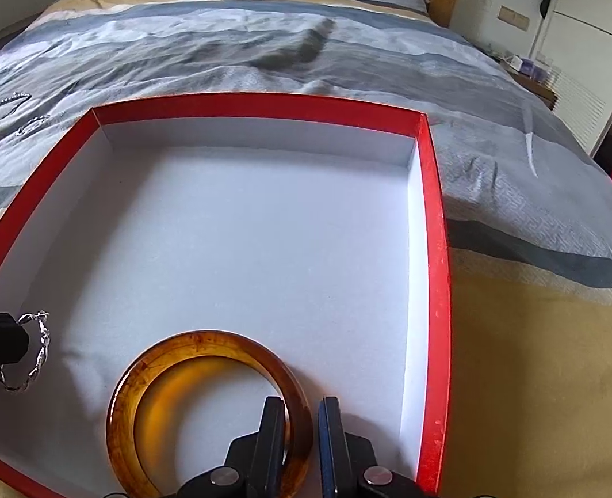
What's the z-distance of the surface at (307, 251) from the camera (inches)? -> 6.5 inches
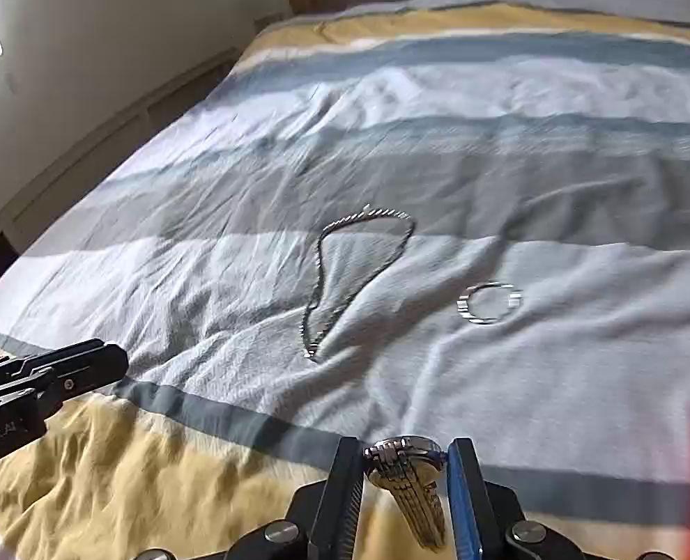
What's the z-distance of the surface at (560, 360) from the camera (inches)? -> 8.8 inches
